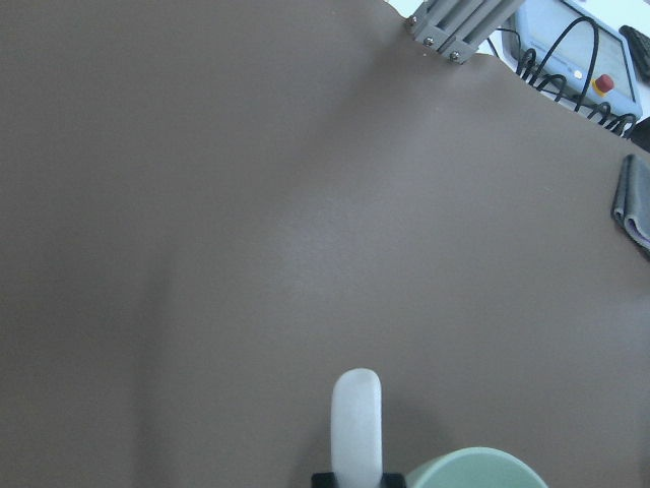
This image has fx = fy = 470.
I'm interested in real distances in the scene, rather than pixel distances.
- Any idea how far point column 610, row 45 is from point column 165, row 78? A rough figure will do.
- 92 centimeters
- Does point column 165, row 78 fall at a range of less than 20 centimeters from the camera?
- nope
- Let me know the depth of point column 370, row 219. A rough figure will do.
- 36 centimeters
- How much is the distance from point column 320, row 360 to point column 405, row 362? A rough figure will do.
- 7 centimeters
- From where this photo was taken, how far away is point column 405, row 362? A rough figure will do.
- 32 centimeters
